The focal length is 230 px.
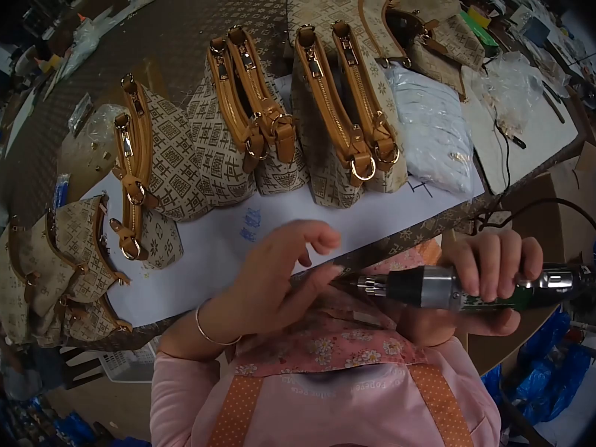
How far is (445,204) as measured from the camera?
1.100 ft

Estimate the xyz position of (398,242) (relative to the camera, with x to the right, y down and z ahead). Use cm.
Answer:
(15.9, 3.0, 34.0)

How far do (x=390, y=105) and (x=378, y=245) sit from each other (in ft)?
0.71

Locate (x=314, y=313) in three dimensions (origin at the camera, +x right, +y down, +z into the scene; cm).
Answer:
(2.8, 15.4, 37.2)

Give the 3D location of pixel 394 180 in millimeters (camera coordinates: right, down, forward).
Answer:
(139, -61, 304)

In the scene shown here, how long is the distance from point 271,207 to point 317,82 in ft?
0.64

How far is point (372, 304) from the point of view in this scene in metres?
0.42

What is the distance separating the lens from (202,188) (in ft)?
1.03

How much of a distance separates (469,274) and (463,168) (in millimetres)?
271

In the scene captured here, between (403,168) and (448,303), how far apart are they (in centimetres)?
22.1

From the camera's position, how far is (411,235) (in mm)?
338

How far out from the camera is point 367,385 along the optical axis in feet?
0.61

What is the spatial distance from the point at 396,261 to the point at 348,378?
33.4 centimetres

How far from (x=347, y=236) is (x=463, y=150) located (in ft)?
0.84

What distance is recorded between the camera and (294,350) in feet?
0.77

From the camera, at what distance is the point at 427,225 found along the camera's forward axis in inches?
13.26

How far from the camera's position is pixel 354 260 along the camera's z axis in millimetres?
343

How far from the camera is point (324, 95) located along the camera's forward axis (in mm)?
237
